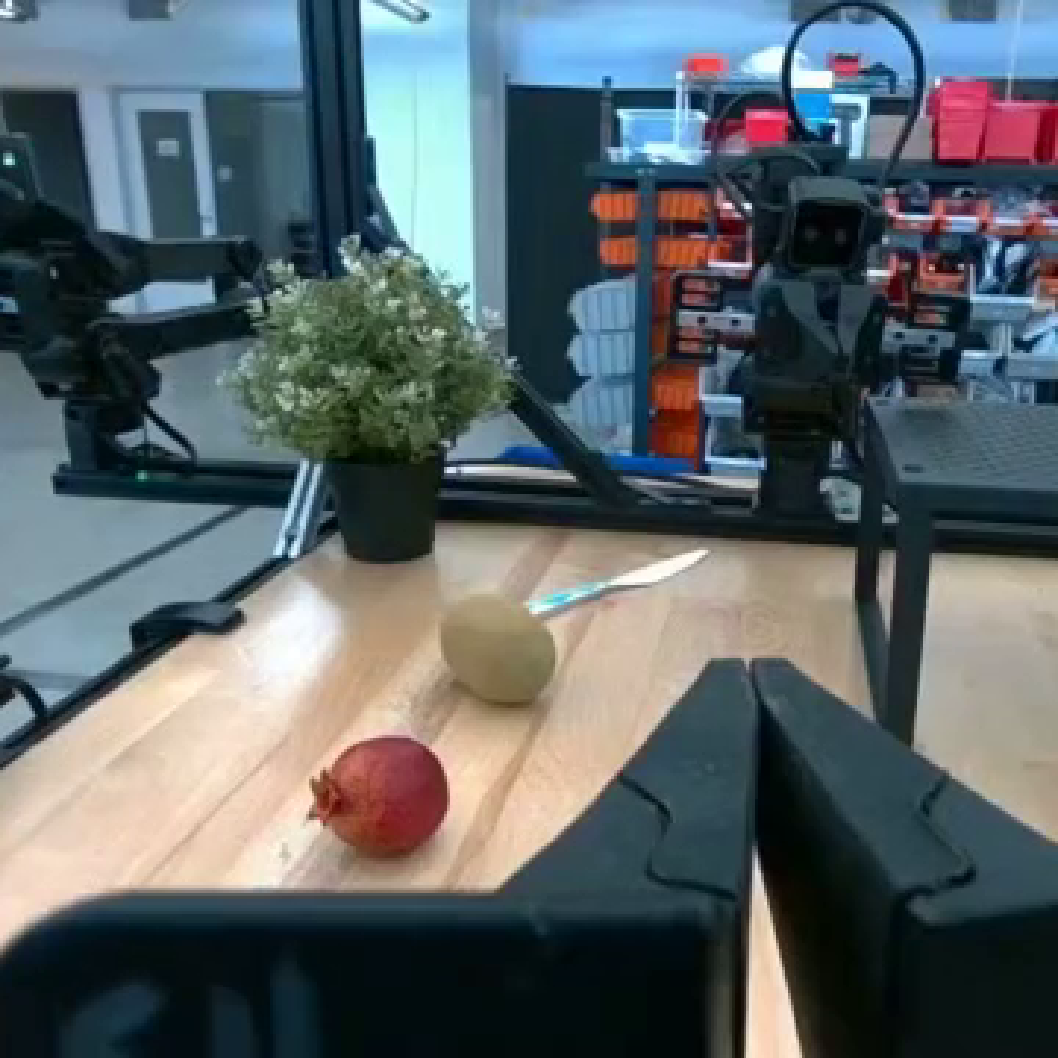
Could you tell me the width of the olive-brown fruit located at (492,636)?
(A) 6.3 cm (B) 13.3 cm
Answer: A
What distance is the olive-brown fruit located at (492,636) from the camera at?
(A) 32.1 cm (B) 21.2 cm (C) 14.0 cm (D) 48.6 cm
Answer: D
